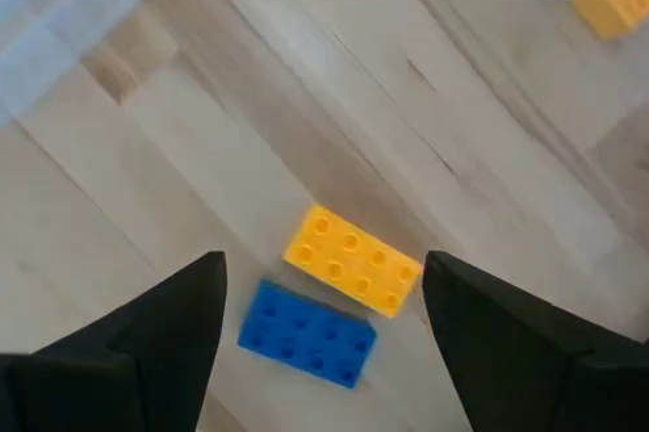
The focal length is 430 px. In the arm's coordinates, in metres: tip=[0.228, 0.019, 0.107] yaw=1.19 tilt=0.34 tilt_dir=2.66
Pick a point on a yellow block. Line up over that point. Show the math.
Yellow block: pixel (354, 261)
Spot straight below the gripper: (299, 230)
Offset right in the picture: about 0.027 m
Offset up in the picture: about -0.016 m
Picture right, in the arm's axes = (cos(yaw), sin(yaw)) = (cos(1.19), sin(1.19)) = (0.372, 0.928)
Picture up, in the arm's axes = (-sin(yaw), cos(yaw)) = (-0.928, 0.372)
Move = offset right * picture right + offset up * picture up = 0.027 * (0.372, 0.928) + (-0.016) * (-0.928, 0.372) = (0.025, 0.019) m
Target = tip + move = (0.228, 0.019) + (0.025, 0.019) = (0.253, 0.038) m
Length of the move = sqrt(0.025^2 + 0.019^2) = 0.031 m
Lined up already (within 0.02 m)? 0.031 >= 0.02, so no
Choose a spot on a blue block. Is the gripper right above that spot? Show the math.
Blue block: pixel (308, 334)
Spot straight below the gripper: (299, 230)
Offset right in the picture: about 0.005 m
Offset up in the picture: about -0.052 m
Picture right, in the arm's axes = (cos(yaw), sin(yaw)) = (cos(1.19), sin(1.19)) = (0.372, 0.928)
Picture up, in the arm's axes = (-sin(yaw), cos(yaw)) = (-0.928, 0.372)
Move = offset right * picture right + offset up * picture up = 0.005 * (0.372, 0.928) + (-0.052) * (-0.928, 0.372) = (0.050, -0.015) m
Target = tip + move = (0.228, 0.019) + (0.050, -0.015) = (0.278, 0.004) m
Length of the move = sqrt(0.050^2 + (-0.015)^2) = 0.052 m
Lined up (within 0.02 m)? 0.052 >= 0.02, so no
